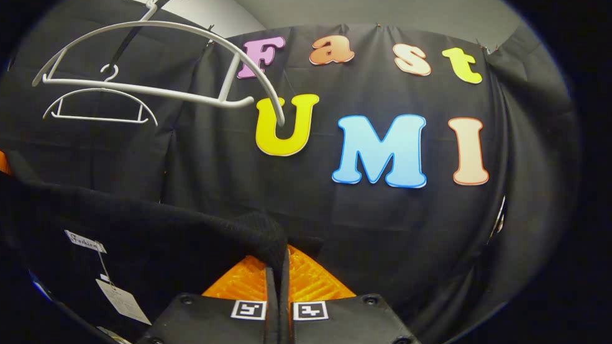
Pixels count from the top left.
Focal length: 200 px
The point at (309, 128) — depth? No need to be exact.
Around 0.80 meters.
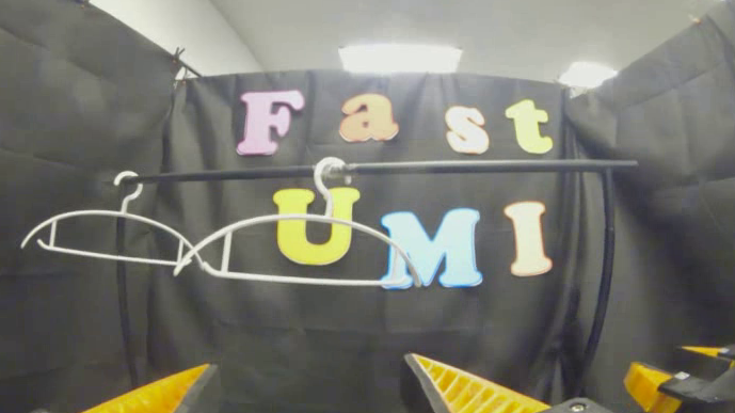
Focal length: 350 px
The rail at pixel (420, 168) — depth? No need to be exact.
Around 0.51 meters.
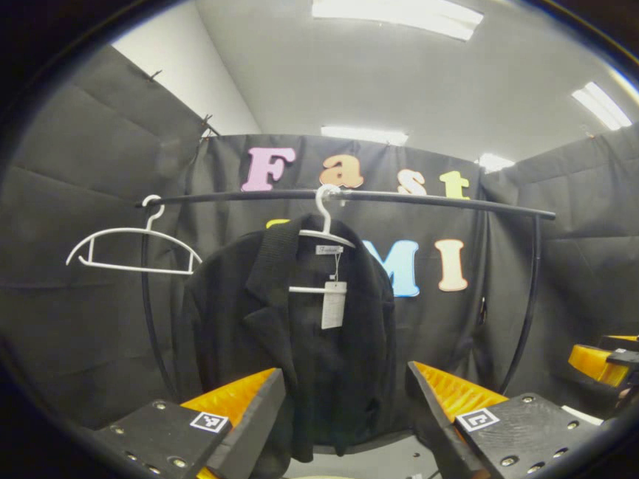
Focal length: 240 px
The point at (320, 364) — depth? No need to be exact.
Around 0.35 meters.
